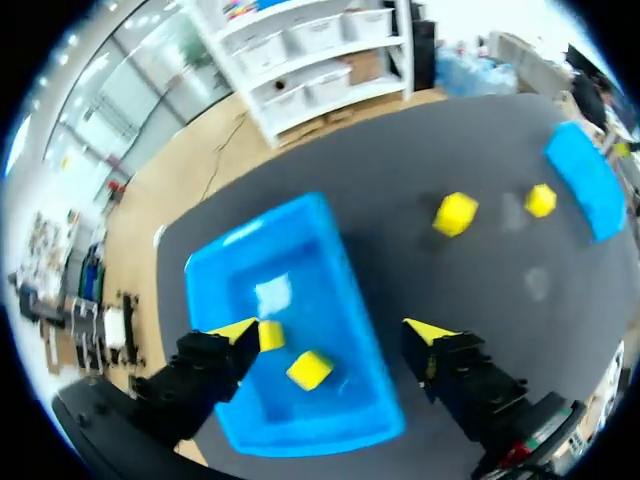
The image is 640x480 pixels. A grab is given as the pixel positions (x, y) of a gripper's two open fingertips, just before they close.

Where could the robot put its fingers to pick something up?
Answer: [[431, 207], [472, 229]]

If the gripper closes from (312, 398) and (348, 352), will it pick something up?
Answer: No

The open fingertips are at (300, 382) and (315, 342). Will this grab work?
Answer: Yes

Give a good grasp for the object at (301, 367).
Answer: [[296, 349], [333, 384]]

